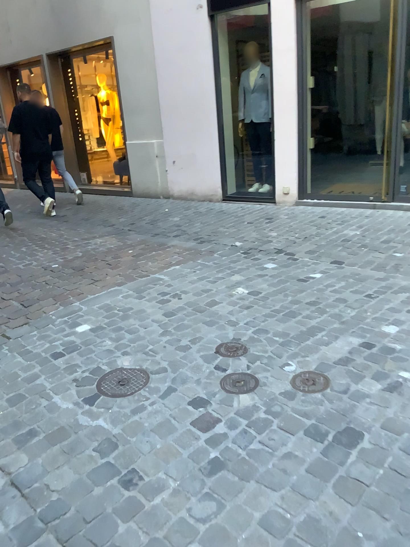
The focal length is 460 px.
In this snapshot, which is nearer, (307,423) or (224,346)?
(307,423)

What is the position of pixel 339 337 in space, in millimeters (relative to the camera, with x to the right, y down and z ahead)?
(728, 376, 2445)

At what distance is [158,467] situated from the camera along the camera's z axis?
166cm

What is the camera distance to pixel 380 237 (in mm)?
4246

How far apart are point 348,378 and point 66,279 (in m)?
2.43

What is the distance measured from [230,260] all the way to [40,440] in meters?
2.32

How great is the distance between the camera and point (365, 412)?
6.07 ft

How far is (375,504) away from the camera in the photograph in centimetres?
145

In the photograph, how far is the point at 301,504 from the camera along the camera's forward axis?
57.7 inches

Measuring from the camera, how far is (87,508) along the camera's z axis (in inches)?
60.1

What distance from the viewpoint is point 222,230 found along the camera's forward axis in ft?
16.0

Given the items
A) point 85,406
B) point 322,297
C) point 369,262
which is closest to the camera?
point 85,406

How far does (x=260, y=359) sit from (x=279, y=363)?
103 millimetres

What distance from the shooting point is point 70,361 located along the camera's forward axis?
2439 mm

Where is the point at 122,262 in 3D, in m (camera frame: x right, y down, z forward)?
(-0.72, -0.04, 4.00)

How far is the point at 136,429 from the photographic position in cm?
187

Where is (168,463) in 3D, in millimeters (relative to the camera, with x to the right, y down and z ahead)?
(-130, 721, 1674)

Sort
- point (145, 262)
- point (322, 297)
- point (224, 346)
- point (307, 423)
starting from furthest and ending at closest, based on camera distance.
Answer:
point (145, 262) → point (322, 297) → point (224, 346) → point (307, 423)

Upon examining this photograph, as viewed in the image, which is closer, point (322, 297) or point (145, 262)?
point (322, 297)

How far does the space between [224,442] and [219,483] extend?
20 centimetres

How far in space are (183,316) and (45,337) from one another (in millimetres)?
845

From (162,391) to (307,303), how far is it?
1.22 m
